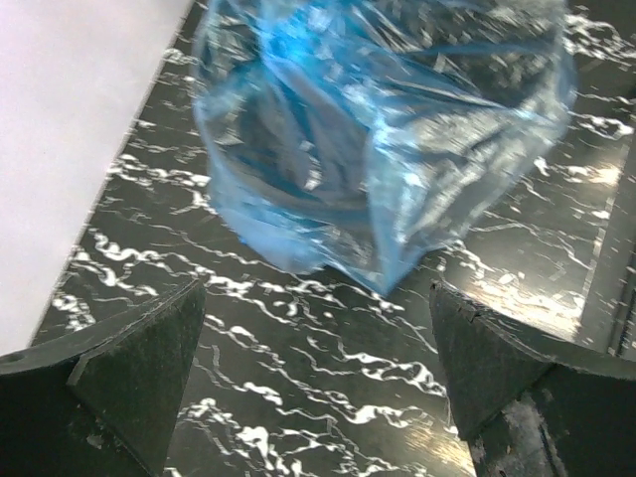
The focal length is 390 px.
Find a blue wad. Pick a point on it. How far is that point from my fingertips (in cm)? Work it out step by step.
Where the fingertips would meet: pixel (314, 292), depth ≈ 14.9 cm
Blue wad: pixel (365, 124), depth ≈ 21.6 cm
Forward = object depth - fingertip depth = 21.6 - 14.9 = 6.7 cm
Right of the fingertips ≈ 2.7 cm
Down from the fingertips ≈ -8.5 cm
Distance = √(forward² + right² + down²) = √(6.7² + 2.7² + (-8.5)²) = 11.2 cm
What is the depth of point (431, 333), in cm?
44.4
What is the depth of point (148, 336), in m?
0.103
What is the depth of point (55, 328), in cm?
60.4
